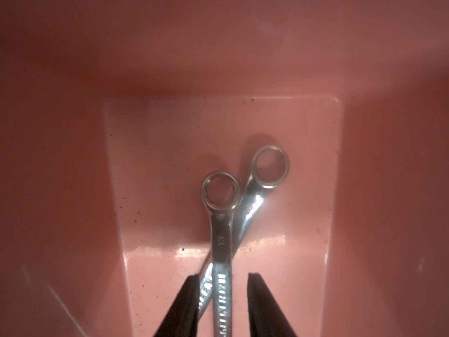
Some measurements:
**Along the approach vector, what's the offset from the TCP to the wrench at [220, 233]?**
That'd be 0.023m.

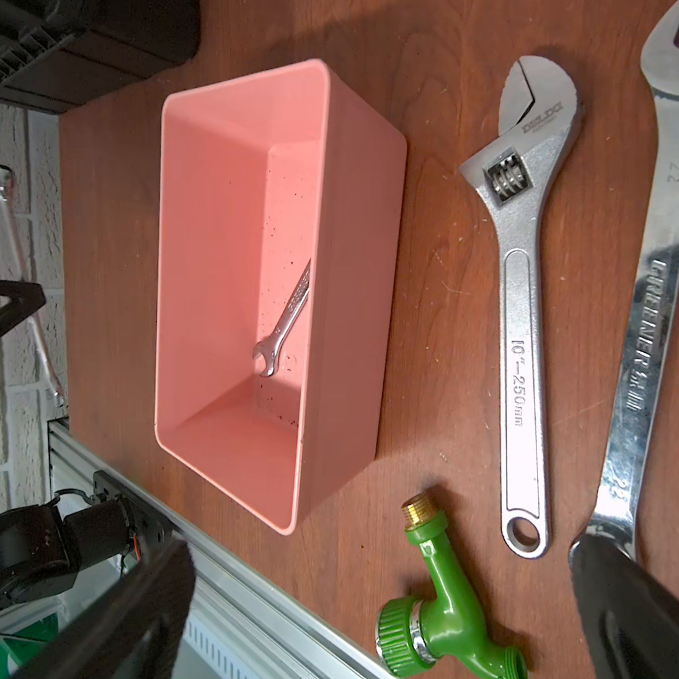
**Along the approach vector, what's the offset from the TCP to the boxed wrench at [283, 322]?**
That'd be 0.240m.

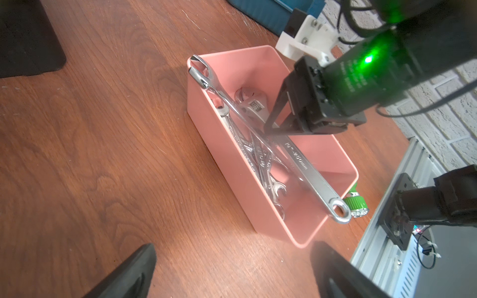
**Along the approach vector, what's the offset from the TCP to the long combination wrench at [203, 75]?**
That'd be 0.152m.

